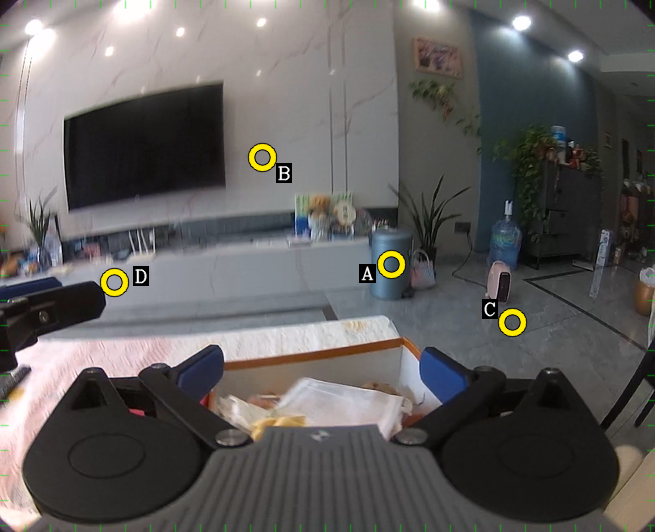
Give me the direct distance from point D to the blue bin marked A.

About 1.7 meters

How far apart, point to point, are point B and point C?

About 1.8 meters

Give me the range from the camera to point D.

About 1.6 meters

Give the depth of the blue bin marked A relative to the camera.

About 1.7 meters

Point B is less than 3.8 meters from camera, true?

Yes

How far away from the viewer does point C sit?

About 1.5 meters

